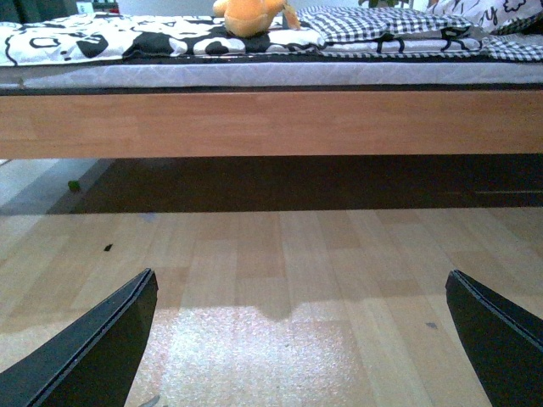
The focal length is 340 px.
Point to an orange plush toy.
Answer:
(248, 17)

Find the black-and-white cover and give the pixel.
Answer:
(103, 38)

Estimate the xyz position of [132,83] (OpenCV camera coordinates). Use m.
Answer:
(-0.345, -0.308, 0.833)

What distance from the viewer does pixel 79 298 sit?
818mm

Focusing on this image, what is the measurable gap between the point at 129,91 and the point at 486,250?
1071 millimetres

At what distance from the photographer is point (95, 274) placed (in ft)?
2.94

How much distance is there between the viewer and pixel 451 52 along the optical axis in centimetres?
86.8

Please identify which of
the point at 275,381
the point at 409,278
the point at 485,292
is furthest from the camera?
the point at 409,278

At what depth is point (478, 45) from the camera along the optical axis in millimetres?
891

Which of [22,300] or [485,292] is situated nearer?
[485,292]

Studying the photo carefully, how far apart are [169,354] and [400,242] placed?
0.71m

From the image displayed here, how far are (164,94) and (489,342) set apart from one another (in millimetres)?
861

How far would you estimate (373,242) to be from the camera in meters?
1.01

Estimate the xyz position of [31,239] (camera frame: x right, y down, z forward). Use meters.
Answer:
(-0.729, 0.098, 1.016)

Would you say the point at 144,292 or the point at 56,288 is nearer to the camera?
the point at 144,292

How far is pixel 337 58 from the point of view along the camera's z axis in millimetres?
846

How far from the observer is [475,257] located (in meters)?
0.95

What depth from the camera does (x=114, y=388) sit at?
78 millimetres

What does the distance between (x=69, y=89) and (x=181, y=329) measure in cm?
65.1
